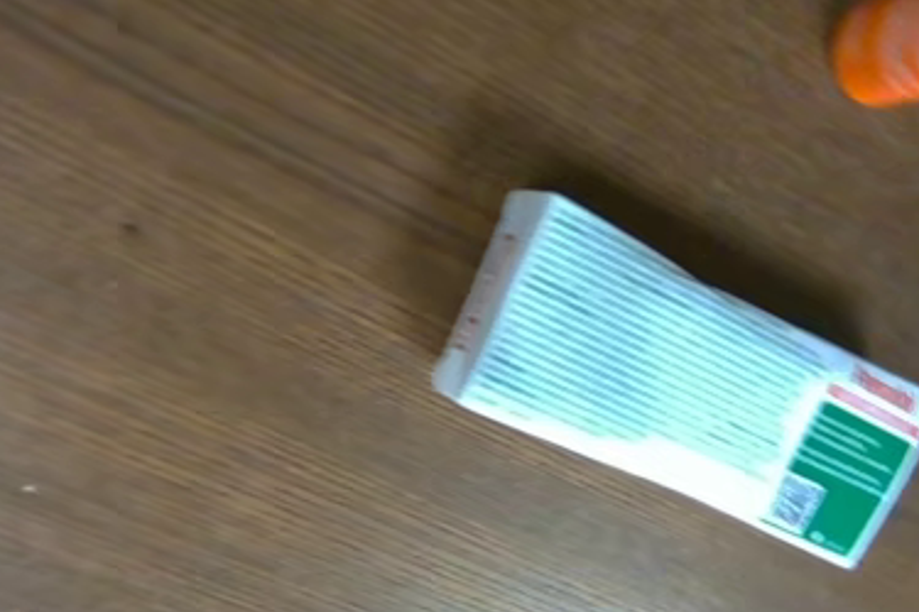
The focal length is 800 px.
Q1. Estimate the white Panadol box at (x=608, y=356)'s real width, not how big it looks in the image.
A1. 4.7 centimeters

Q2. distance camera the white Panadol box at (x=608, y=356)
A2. 18.0 centimeters

